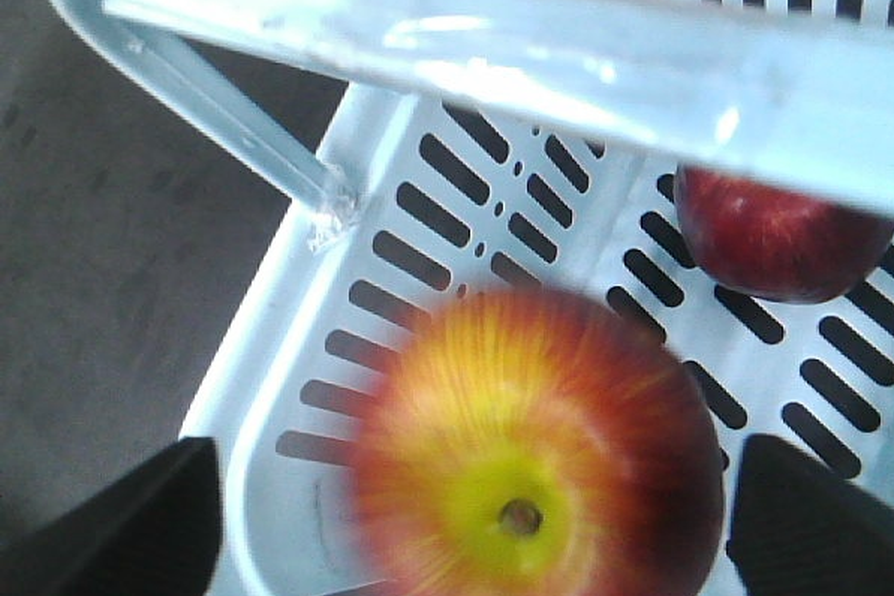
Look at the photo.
Starting at the basket handle seen at (599, 60) in the picture, would you move down or up to reach the apple seen at (532, 517)?
down

In this view, is the basket handle seen at (599, 60) located to the left of the fingertips? Write 1 for yes and 0 for no.
0

are the fingers sitting to the left of the apple seen at (532, 517)? Write 1 for yes and 0 for no.
1

